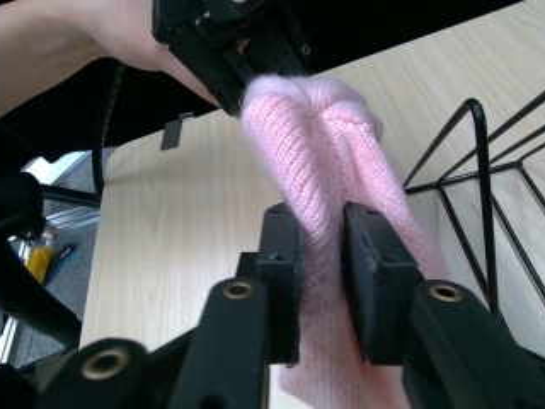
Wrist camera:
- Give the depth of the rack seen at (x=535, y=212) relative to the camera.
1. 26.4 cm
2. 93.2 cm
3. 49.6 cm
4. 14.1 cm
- 1. 26.4 cm
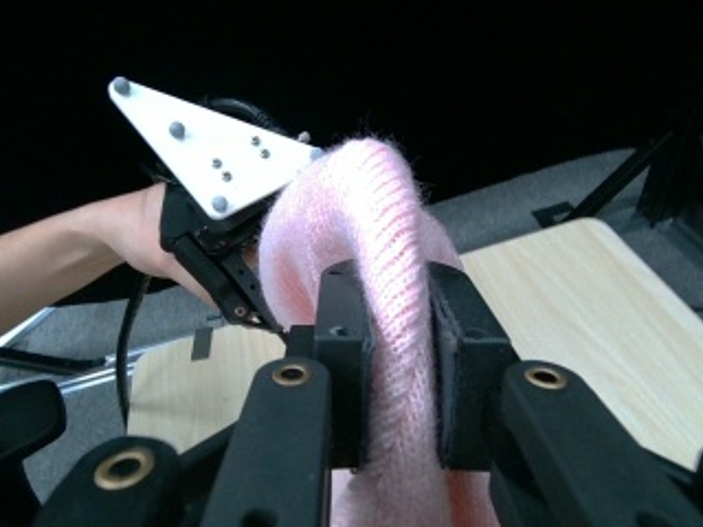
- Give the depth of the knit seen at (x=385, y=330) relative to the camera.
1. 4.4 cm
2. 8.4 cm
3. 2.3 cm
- 2. 8.4 cm
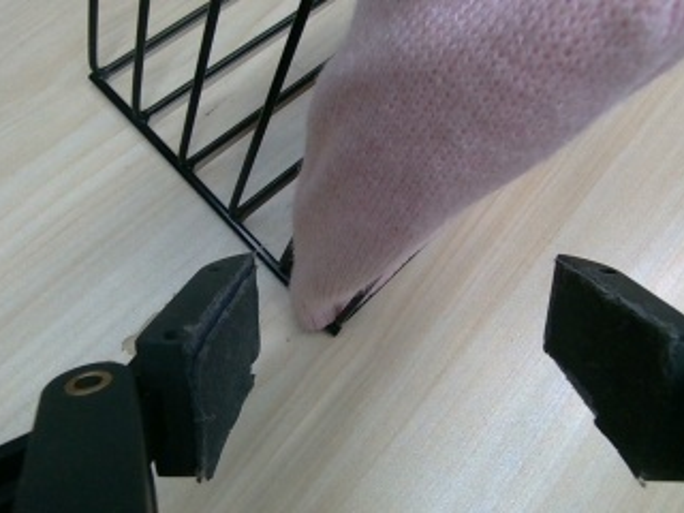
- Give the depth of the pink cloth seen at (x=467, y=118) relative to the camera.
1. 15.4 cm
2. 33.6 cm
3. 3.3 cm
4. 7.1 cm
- 4. 7.1 cm
